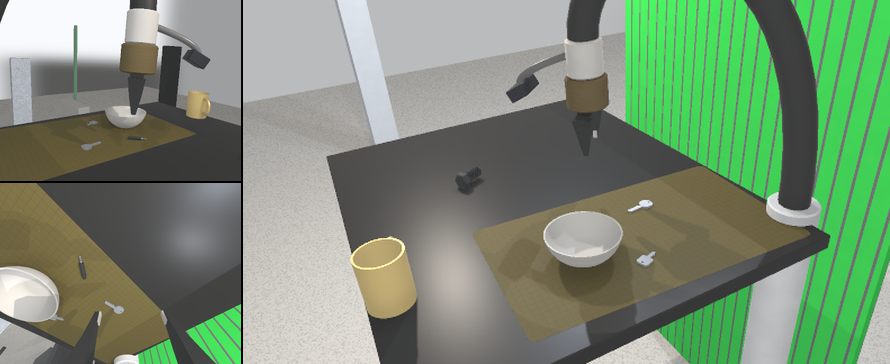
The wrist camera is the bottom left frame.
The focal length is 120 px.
Question: The key at (116, 308) is on the left or the right of the end effector? Answer in a sentence.
Answer: Pretty sure it's left.

Question: The bowl at (27, 294) is on the left or the right of the end effector? Answer in a sentence.
Answer: Pretty sure it's left.

Question: The plug at (82, 269) is on the left or the right of the end effector? Answer in a sentence.
Answer: Pretty sure it's left.

Question: Based on the hand-eye camera, up or down to aim at the plug at (82, 269)? Answer in a sentence.
Answer: Go up.

Question: What's the distance to the key at (116, 308) from the camera position? A rough figure will do. Answer in a sentence.
Answer: It's roughly 28 cm from the lens.

Question: How far is it, along the gripper's heading, from the fingertips to the bowl at (27, 294)? A rough figure will do. Tell me briefly.
Answer: Roughly 10 cm ahead of the tips.

